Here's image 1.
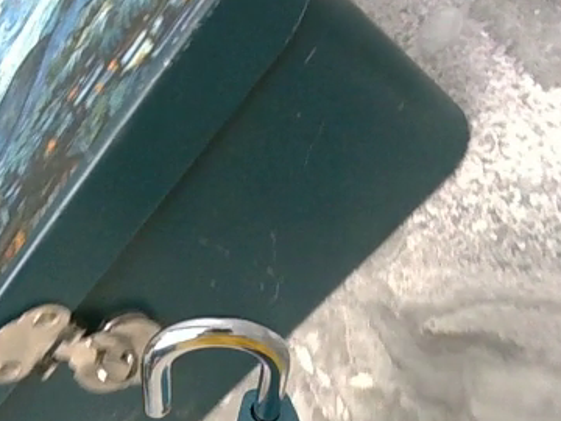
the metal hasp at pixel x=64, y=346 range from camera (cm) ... 11.9
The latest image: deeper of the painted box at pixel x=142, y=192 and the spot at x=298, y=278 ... spot at x=298, y=278
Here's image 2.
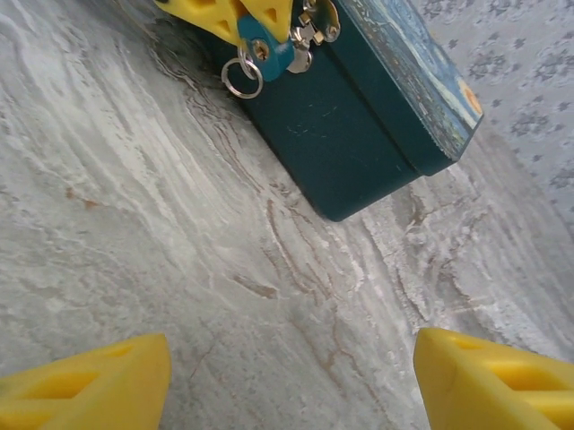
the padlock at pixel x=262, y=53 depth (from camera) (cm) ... 13.3
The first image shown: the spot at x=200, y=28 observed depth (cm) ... 8.9
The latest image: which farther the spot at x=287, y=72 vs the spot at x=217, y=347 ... spot at x=287, y=72
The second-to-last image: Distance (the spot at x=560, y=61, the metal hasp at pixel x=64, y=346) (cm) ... 11.8
